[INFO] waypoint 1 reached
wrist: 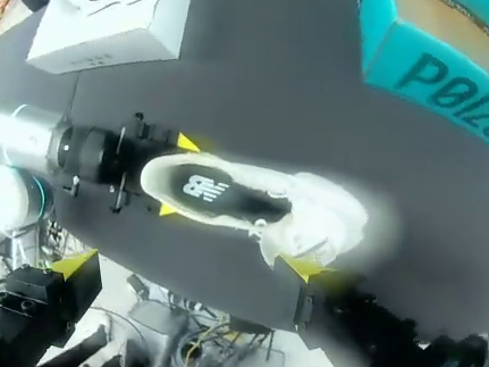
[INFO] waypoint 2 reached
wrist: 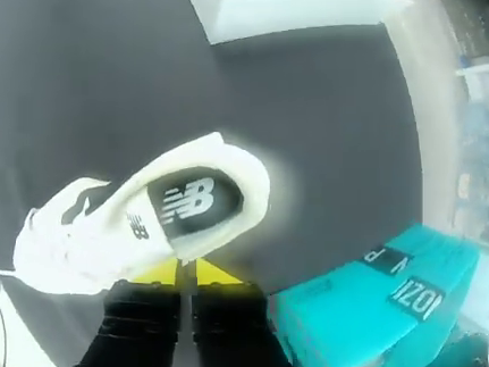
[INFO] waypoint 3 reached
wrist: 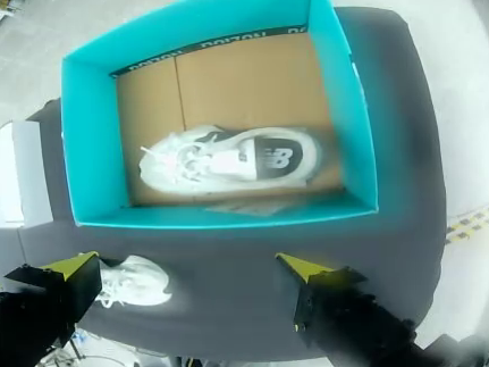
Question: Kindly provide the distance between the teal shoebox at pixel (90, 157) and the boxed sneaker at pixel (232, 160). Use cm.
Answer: That's roughly 23.8 centimeters.

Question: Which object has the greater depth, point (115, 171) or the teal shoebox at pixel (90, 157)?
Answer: Looks like point (115, 171).

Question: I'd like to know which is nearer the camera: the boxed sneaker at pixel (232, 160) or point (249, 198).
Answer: Looks like the boxed sneaker at pixel (232, 160).

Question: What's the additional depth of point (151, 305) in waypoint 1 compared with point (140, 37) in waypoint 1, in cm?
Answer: About 75.6 centimeters further away.

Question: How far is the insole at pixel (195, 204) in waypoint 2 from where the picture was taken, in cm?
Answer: About 20.6 centimeters.

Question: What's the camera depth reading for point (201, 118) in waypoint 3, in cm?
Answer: About 40.0 centimeters from the camera.

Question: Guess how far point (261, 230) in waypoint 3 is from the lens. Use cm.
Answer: Estimated at 41.0 centimeters.

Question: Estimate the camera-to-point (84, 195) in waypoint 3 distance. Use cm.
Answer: Roughly 31.7 centimeters from the viewpoint.

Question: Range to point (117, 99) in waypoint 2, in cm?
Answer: Roughly 21.4 centimeters.

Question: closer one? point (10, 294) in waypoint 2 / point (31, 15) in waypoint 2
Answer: Point (31, 15) in waypoint 2, I think.

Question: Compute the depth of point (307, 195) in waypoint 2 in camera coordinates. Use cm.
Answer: That's 28.1 centimeters.

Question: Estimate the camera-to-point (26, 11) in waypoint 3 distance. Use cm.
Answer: Close to 129.6 centimeters.

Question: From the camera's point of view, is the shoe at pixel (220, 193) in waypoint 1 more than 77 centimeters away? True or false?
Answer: false

